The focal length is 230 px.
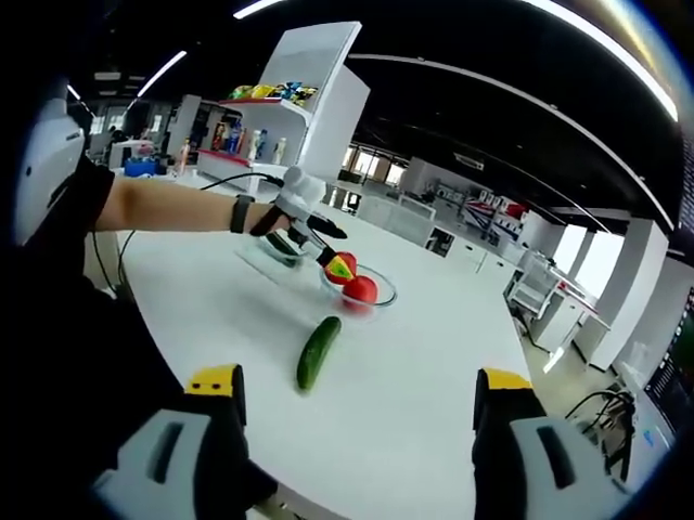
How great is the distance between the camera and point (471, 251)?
7.328ft

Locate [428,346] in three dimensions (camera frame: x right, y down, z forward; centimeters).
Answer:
(14.1, 17.8, 44.2)

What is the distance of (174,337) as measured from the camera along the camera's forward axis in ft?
0.78

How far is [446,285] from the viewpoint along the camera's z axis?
2.632 feet

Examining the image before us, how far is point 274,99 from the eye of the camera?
91.6 centimetres

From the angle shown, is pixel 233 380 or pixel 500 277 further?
pixel 500 277

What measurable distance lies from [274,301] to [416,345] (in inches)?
11.60

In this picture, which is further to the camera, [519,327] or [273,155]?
[519,327]

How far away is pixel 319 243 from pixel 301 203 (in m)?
0.07

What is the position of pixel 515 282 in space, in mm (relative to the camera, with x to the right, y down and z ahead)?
(1713, 235, 2125)

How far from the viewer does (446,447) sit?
22.3cm

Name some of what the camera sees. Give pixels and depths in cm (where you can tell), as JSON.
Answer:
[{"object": "rectangular container", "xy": [269, 256]}, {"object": "cucumber", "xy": [318, 352], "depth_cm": 30.3}]

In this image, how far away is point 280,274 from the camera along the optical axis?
505mm

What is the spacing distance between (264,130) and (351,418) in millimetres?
1618

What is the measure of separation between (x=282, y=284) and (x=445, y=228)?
7.562ft

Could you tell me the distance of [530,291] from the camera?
6.699ft

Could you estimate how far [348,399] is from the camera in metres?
0.27

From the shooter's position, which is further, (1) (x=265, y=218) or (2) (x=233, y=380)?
(1) (x=265, y=218)
